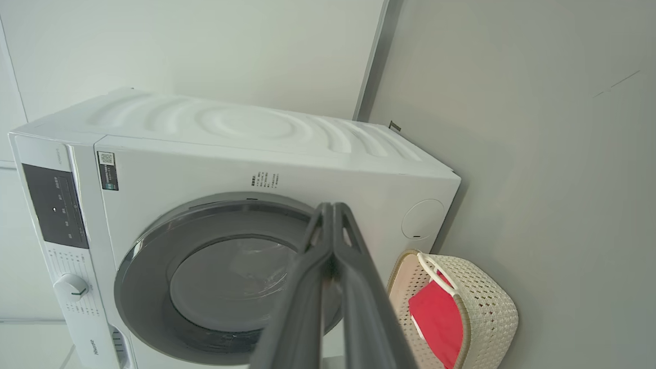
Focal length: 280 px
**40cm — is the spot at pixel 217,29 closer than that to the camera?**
No

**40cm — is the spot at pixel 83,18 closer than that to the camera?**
No

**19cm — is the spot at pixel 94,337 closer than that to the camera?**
No

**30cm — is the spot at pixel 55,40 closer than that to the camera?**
No

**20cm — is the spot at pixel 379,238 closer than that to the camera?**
No

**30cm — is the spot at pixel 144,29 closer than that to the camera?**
No

